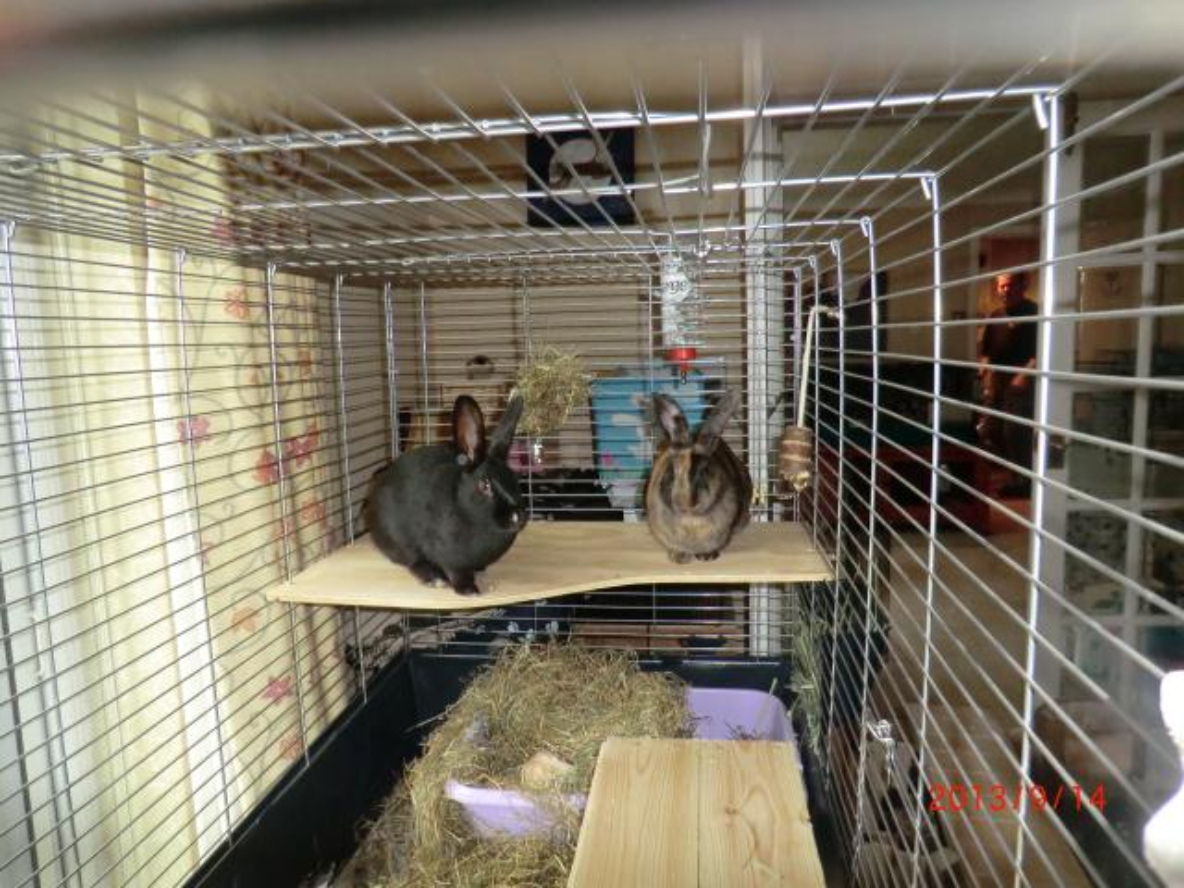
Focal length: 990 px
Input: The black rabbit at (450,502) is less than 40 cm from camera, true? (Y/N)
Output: N.
